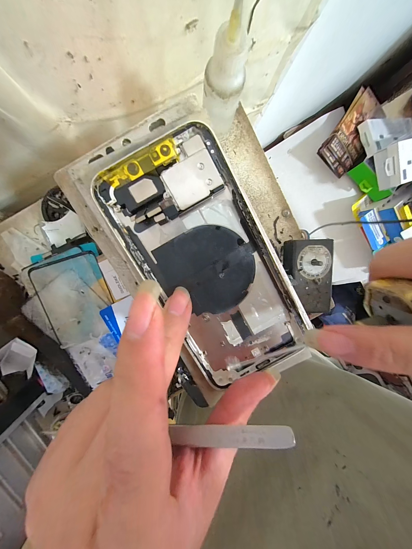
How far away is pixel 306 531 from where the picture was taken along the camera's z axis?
15.7 cm

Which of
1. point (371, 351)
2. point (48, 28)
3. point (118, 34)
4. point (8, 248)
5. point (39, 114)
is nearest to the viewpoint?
point (371, 351)

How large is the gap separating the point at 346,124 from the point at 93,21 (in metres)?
0.71

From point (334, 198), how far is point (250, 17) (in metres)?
0.59

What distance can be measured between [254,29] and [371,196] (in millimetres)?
605

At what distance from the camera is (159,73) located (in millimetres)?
226

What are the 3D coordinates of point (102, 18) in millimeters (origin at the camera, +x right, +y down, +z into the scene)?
(-86, -212, 158)

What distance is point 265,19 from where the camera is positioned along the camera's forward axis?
23.3 centimetres

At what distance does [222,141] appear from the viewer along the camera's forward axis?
9.13 inches

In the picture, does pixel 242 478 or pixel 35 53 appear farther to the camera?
pixel 242 478

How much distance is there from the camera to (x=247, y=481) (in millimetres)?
199

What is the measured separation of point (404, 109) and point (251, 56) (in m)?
0.79

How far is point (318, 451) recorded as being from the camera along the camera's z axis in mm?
198

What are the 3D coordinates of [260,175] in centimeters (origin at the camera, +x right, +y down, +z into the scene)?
(6.8, -12.3, 23.8)

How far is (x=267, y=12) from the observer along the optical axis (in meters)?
0.23

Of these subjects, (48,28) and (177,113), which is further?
(48,28)

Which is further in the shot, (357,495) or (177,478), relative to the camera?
(357,495)

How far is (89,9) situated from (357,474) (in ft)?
1.49

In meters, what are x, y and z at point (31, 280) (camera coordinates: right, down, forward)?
(-0.192, 0.007, 0.210)

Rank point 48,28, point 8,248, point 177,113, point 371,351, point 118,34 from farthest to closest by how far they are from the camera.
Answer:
1. point 8,248
2. point 118,34
3. point 48,28
4. point 177,113
5. point 371,351

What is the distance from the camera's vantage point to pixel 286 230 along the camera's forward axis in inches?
9.89

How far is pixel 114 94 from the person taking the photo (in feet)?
0.72

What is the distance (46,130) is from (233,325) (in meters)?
0.29
